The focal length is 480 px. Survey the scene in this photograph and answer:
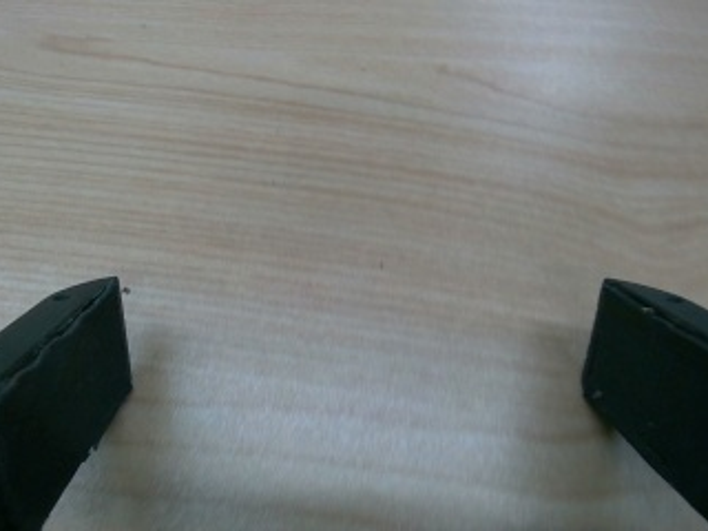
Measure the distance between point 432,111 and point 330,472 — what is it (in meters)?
0.092

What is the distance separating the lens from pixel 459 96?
0.131 metres

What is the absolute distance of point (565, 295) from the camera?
4.20 inches

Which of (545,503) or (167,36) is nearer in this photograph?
(545,503)

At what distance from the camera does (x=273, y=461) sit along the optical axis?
3.42 inches

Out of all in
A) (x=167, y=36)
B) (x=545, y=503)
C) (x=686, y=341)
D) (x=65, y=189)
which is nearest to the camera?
(x=686, y=341)

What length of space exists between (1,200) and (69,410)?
73 millimetres

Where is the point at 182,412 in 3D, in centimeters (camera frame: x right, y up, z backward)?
(-3.3, -2.8, -8.9)

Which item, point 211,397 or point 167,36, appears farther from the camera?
point 167,36

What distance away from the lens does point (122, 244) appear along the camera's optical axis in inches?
4.12

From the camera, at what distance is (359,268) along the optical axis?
106 mm

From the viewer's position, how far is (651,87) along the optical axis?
13.8 cm

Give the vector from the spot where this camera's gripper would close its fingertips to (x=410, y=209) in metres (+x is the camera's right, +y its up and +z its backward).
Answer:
(0.014, 0.020, -0.001)

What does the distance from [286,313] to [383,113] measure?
60 mm

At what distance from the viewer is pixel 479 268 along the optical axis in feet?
0.355

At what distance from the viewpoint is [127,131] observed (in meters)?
0.119

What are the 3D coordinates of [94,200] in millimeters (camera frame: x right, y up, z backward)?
(-62, 16, -109)

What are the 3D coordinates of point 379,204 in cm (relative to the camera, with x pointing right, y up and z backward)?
(0.6, 1.4, -11.4)

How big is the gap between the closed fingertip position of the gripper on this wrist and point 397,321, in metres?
0.016

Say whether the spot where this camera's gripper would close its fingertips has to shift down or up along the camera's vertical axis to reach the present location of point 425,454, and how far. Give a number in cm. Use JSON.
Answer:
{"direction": "down", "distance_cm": 2.8}

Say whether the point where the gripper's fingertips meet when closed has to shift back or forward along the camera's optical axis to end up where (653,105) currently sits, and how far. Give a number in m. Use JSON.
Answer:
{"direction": "forward", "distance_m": 0.022}

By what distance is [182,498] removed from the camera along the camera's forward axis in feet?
0.271

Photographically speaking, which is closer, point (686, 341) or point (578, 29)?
point (686, 341)

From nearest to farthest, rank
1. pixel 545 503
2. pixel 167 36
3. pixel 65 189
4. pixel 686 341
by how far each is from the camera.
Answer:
pixel 686 341
pixel 545 503
pixel 65 189
pixel 167 36

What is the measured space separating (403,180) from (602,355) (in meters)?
0.058

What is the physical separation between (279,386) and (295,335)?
11 mm

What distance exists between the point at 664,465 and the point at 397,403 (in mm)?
42
